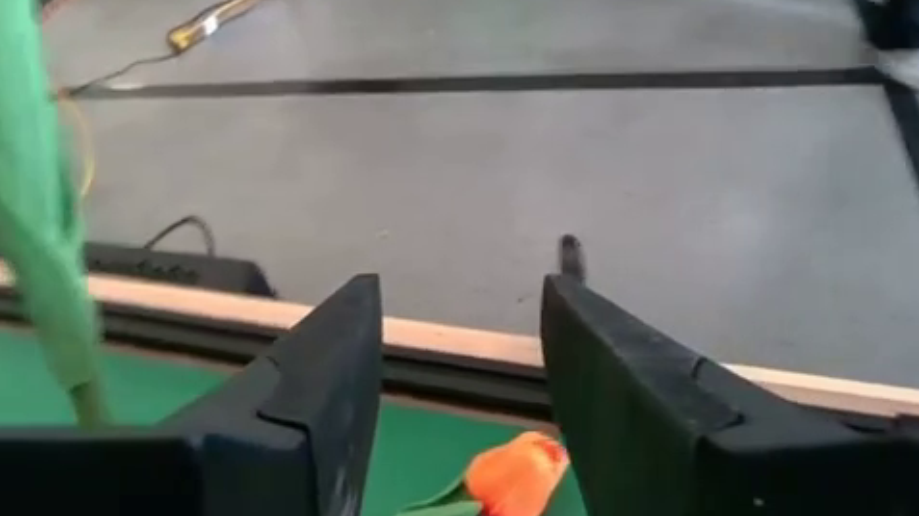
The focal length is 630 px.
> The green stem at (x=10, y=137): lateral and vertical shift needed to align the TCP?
Go 6.7 cm left and 3.2 cm up.
